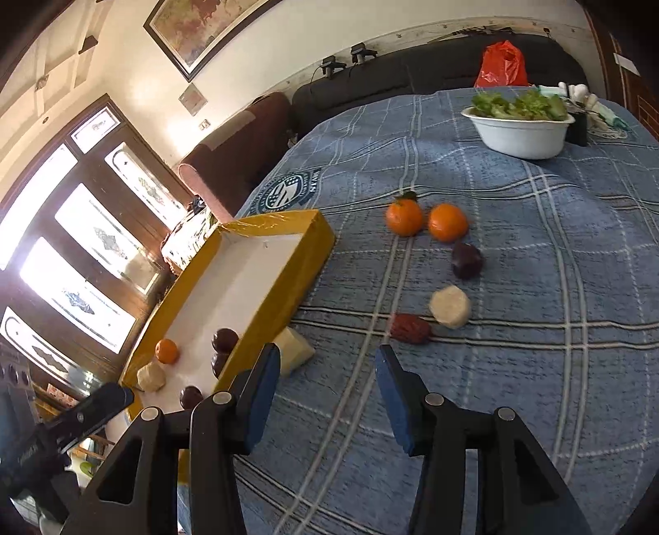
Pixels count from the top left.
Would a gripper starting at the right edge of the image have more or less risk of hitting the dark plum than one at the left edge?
More.
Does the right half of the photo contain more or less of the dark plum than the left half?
More.
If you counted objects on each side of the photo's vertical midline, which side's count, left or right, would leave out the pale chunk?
Left.
